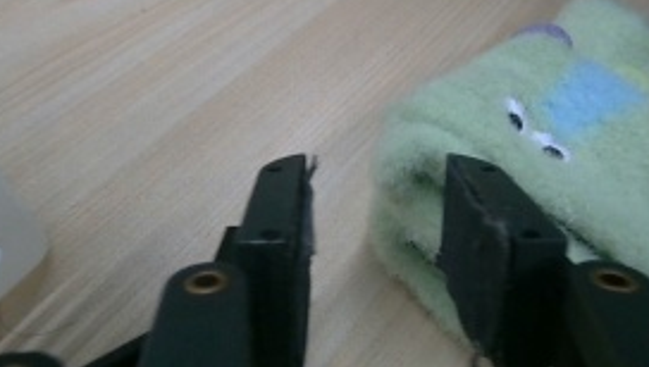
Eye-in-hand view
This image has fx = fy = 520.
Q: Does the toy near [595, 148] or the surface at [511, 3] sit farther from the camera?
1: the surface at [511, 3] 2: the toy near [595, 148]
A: 1: the surface at [511, 3]
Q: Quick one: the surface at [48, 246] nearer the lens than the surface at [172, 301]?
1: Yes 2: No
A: 2: No
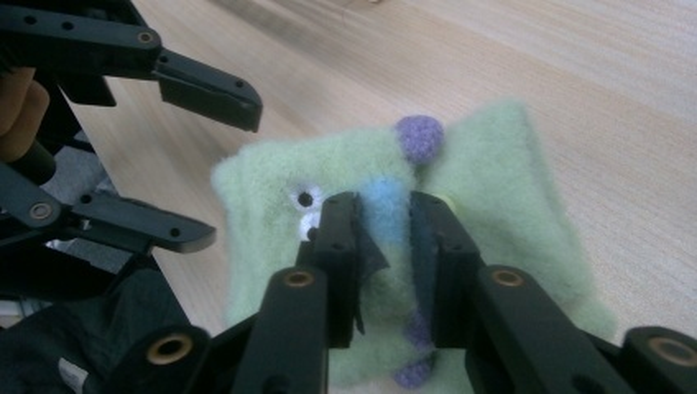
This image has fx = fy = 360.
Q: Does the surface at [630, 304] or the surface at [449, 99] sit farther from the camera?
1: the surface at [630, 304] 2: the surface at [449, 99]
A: 2: the surface at [449, 99]
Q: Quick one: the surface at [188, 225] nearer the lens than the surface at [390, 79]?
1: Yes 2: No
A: 1: Yes
